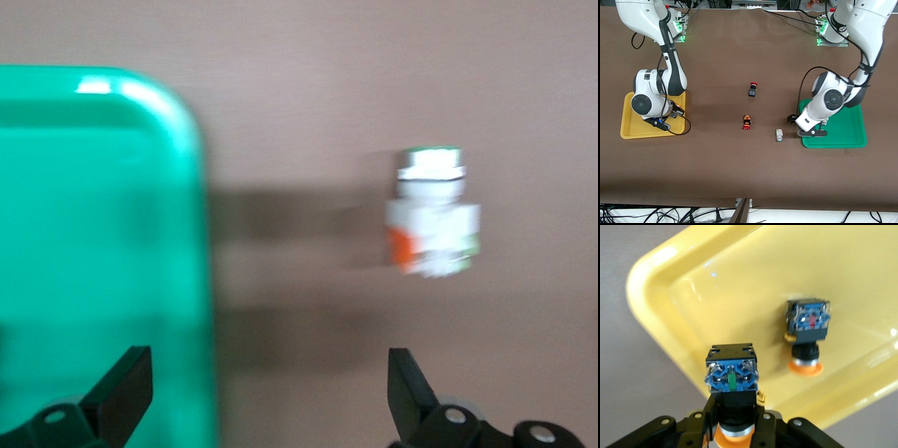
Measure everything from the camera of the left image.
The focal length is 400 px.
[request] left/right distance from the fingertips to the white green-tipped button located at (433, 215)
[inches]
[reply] 3.0 inches to the right
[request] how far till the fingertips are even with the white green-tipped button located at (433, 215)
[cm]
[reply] 3.5 centimeters
